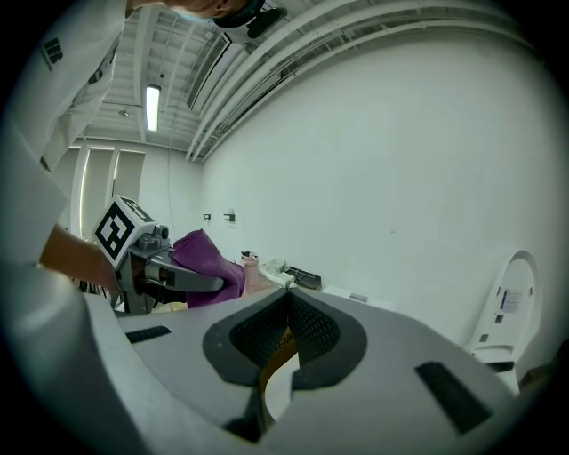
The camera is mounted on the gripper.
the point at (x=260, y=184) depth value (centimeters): 138.5
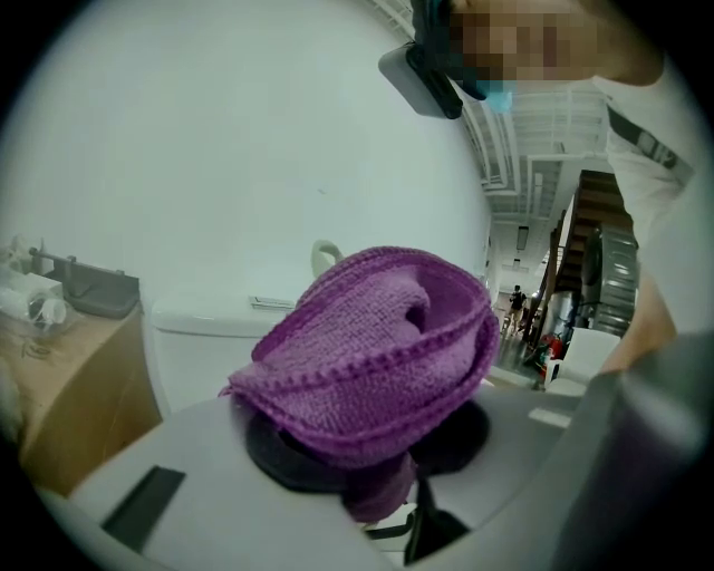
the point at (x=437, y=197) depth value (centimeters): 98.0
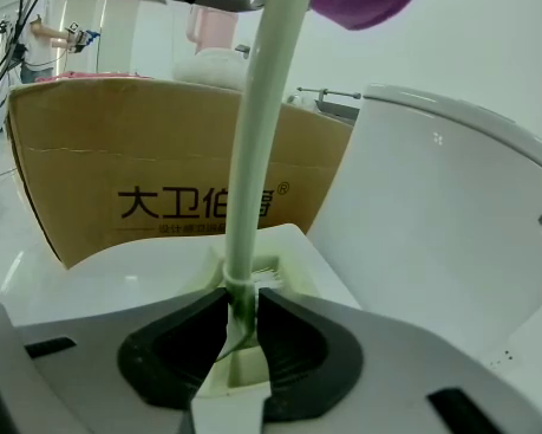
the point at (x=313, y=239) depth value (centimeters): 38.9
